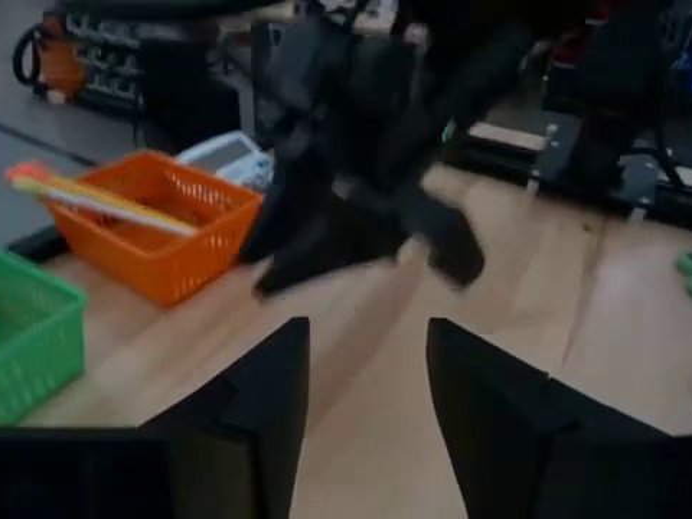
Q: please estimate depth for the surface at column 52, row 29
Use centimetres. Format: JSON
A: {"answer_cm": 304.7}
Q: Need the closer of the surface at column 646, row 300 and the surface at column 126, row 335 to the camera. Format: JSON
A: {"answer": "surface at column 126, row 335"}
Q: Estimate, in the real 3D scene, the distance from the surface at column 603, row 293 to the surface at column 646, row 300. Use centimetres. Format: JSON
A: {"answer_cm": 3.4}
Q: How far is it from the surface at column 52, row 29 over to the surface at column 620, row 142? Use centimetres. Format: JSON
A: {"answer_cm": 368.3}
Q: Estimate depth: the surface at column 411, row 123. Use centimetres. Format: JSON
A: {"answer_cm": 24.8}
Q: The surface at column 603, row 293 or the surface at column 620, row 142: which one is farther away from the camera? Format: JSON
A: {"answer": "surface at column 620, row 142"}
